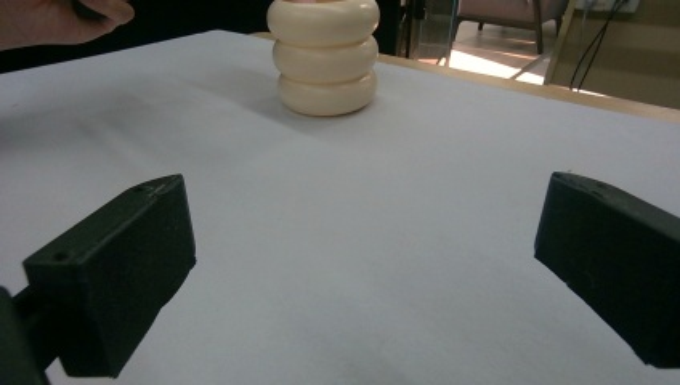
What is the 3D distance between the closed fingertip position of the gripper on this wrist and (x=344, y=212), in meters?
0.112

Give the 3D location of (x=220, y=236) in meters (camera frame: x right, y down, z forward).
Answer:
(-0.071, 0.027, 0.210)

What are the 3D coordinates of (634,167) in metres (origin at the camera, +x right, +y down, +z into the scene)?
(0.215, -0.018, 0.253)

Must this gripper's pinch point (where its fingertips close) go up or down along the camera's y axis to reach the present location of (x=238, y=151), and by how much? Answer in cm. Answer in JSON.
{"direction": "up", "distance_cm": 4.1}

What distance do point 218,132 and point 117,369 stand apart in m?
0.284

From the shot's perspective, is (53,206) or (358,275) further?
(53,206)

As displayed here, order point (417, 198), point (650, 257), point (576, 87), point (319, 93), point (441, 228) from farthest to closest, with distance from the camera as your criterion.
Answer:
point (576, 87), point (319, 93), point (417, 198), point (441, 228), point (650, 257)

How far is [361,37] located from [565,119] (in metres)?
0.202

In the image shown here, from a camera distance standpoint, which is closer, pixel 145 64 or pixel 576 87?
pixel 145 64

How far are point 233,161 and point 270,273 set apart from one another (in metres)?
0.126

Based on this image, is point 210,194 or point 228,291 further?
point 210,194

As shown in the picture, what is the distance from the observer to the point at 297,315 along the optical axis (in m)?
0.164

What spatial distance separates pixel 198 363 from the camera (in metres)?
0.147

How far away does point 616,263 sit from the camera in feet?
0.222

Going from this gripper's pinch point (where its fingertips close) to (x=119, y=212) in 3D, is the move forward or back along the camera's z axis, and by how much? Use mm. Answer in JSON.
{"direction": "back", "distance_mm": 43}

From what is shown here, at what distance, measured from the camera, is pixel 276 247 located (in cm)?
20.1

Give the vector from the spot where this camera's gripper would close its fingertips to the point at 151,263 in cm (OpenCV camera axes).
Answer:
(-4.8, 0.8, -4.0)

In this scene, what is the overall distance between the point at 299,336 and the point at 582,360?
11.9 centimetres

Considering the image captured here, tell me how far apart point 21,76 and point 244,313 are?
547 mm

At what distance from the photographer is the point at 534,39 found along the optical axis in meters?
3.327

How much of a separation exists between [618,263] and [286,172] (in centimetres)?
22.1

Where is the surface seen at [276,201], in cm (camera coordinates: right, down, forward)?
(-4.2, 0.6, 23.6)

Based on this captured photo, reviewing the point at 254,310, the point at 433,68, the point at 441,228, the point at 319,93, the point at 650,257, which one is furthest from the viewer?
the point at 433,68

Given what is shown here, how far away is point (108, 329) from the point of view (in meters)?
0.060

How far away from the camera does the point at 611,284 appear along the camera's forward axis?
0.225 feet

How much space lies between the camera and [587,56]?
1.245m

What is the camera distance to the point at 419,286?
17.5cm
